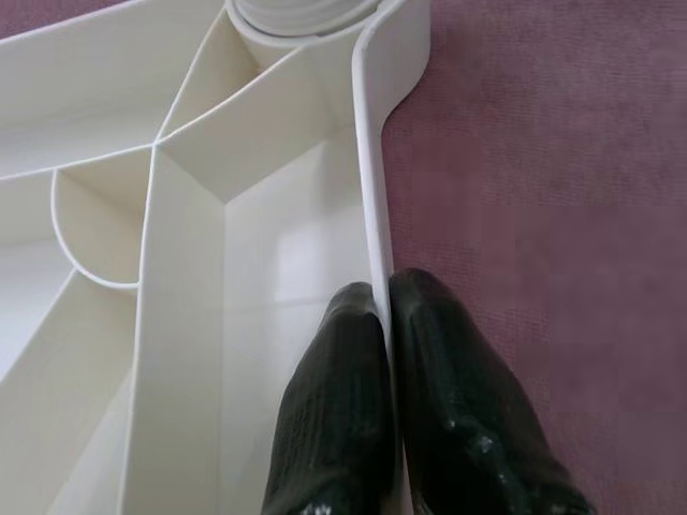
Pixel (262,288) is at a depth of 0.144 m.
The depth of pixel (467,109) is 0.149 m.
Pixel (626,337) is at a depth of 0.110 m.
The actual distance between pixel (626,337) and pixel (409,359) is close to 0.074 m.
